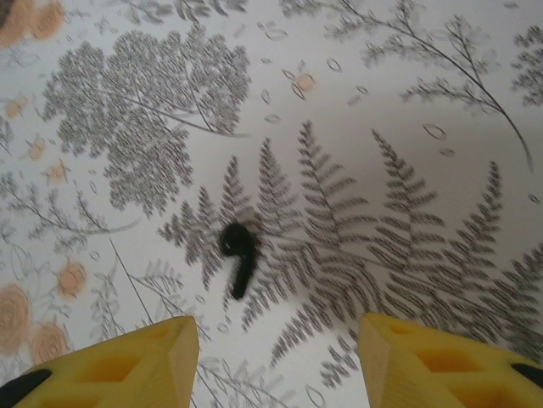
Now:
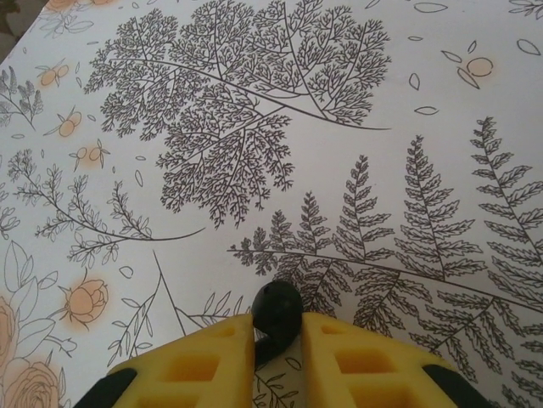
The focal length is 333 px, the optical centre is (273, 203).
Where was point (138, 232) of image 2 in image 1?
[98, 227]
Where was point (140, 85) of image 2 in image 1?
[83, 111]
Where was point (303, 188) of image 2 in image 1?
[198, 183]
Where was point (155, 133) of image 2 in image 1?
[99, 150]
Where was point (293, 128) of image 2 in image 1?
[190, 139]
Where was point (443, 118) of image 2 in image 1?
[282, 123]
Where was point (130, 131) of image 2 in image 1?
[81, 150]
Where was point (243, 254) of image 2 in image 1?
[166, 234]
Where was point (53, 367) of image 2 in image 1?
[58, 325]
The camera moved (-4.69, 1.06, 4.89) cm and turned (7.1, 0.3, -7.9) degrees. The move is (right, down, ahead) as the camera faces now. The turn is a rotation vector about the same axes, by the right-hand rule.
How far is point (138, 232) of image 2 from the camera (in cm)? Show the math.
Match in image 1: (98, 227)
Lens distortion: small
Without the rotation = (98, 227) rotated by (-7.1, -0.3, 7.9) degrees = (89, 244)
Disparity in x = 89 - 138 = -49 px
Pixels from centre = 89 - 273 = -184 px
Depth = (focal length · move right - pixels from centre · move ahead) / disparity = (333 · (-4.69) - (-184) · 4.89) / (-49) = (-1561.77 - (-899.76)) / (-49) = -662.01 / (-49) = 13.5 cm
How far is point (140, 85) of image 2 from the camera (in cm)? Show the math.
Match in image 1: (83, 111)
Lens distortion: small
Without the rotation = (83, 111) rotated by (-7.1, -0.3, 7.9) degrees = (98, 129)
Disparity in y = 129 - 85 = 44 px
Pixels from centre = 129 - 203 = -74 px
Depth = (focal length · move down - pixels from centre · move ahead) / disparity = (333 · 1.06 - (-74) · 4.89) / 44 = (352.98 - (-361.86)) / 44 = 714.84 / 44 = 16.2 cm
